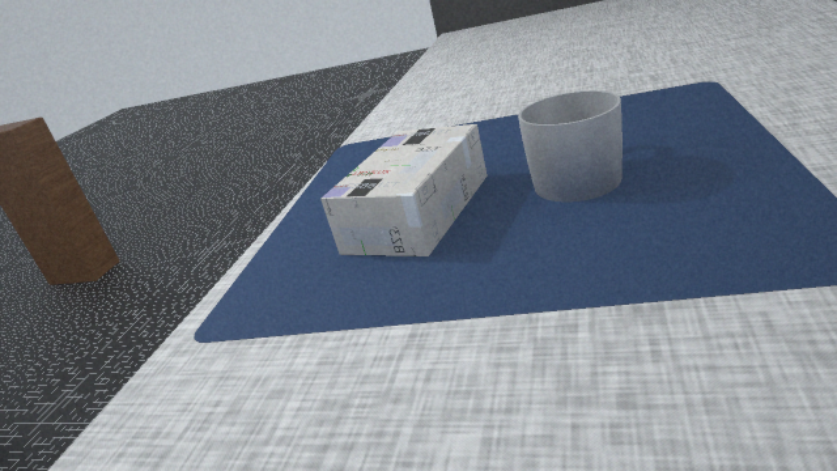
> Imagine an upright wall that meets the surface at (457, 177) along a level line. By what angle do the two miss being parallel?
About 0 deg
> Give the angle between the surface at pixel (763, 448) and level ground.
About 0 deg
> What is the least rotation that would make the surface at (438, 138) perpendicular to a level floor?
About 90 deg
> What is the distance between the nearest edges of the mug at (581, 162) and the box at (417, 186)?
About 5 centimetres
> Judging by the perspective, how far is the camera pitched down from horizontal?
About 27 deg
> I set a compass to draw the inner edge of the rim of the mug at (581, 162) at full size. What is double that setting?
About 8 centimetres
